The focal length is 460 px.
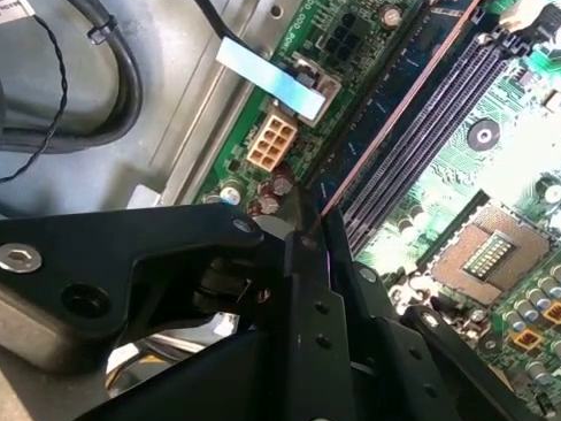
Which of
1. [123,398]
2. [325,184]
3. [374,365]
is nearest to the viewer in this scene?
[123,398]

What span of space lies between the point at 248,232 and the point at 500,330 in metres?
0.155

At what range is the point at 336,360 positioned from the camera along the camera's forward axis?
3.07 inches

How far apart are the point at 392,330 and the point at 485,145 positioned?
0.102 metres

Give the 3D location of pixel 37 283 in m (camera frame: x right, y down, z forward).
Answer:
(-0.036, 0.011, 0.067)

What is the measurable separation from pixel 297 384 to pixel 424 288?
0.140 m

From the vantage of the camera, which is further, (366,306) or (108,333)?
(366,306)

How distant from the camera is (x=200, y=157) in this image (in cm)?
18.0

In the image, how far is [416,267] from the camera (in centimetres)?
19.2

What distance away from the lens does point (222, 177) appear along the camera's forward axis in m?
0.172

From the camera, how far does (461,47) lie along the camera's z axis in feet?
0.482

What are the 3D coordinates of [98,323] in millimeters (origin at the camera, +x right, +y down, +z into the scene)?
(-27, 17, 66)

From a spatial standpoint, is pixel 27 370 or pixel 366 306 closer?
pixel 27 370

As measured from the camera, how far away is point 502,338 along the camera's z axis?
20.9 cm

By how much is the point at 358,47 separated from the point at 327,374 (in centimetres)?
10.6

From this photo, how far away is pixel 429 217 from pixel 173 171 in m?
0.104

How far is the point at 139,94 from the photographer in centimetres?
16.8

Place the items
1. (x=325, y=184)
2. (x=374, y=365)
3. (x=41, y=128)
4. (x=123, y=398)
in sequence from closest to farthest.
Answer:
1. (x=123, y=398)
2. (x=374, y=365)
3. (x=325, y=184)
4. (x=41, y=128)

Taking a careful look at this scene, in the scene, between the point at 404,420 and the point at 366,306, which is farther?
the point at 366,306

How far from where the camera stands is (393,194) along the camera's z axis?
0.561ft

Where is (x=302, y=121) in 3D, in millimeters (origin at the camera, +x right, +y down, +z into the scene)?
(8, -31, 159)

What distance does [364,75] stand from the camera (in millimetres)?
154
